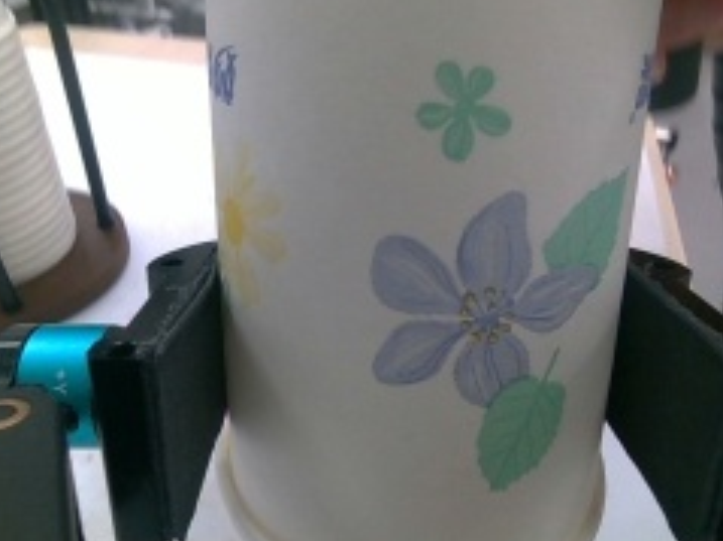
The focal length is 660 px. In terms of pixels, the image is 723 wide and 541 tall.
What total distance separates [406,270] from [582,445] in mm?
40

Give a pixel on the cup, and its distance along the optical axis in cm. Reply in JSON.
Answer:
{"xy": [422, 270], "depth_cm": 7.5}

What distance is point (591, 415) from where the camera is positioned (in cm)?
9.3

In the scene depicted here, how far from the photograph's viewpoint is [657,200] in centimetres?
37.5

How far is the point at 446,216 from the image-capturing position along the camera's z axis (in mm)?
73

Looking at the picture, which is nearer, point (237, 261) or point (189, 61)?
point (237, 261)

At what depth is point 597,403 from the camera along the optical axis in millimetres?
93

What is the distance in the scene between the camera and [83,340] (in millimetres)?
84

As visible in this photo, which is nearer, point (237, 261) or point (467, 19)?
point (467, 19)

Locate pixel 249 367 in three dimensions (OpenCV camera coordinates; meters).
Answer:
(-0.016, 0.013, 0.091)

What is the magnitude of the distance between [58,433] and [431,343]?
4.2 centimetres

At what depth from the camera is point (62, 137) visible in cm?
42.1

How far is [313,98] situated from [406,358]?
0.105 feet

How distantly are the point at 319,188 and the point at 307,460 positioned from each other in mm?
38

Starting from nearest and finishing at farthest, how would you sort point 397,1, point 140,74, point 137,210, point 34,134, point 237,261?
point 397,1
point 237,261
point 34,134
point 137,210
point 140,74

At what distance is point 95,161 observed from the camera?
29.6cm

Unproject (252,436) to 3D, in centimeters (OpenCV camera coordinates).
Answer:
(-1.6, 2.4, 9.4)

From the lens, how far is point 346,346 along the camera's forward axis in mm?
80
